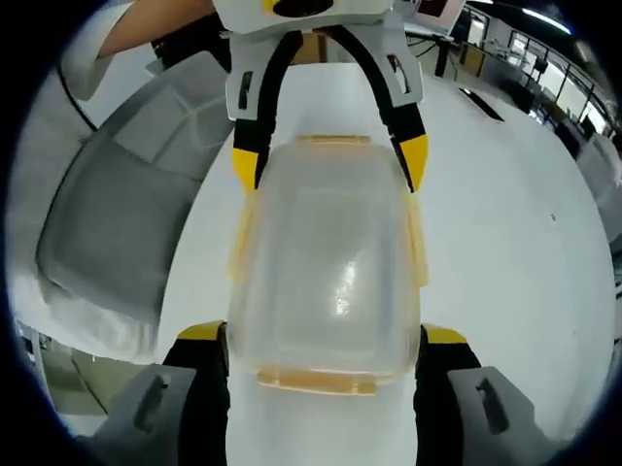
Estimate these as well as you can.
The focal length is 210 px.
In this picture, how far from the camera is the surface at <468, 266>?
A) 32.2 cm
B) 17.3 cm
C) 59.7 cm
B)
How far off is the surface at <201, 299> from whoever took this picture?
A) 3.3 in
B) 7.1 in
B)
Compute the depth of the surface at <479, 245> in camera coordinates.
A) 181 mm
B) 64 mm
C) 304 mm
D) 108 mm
A)
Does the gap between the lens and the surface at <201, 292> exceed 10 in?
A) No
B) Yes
A)
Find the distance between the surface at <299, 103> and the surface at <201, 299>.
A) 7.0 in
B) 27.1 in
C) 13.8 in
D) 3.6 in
C)
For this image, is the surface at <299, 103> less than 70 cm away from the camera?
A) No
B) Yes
B)
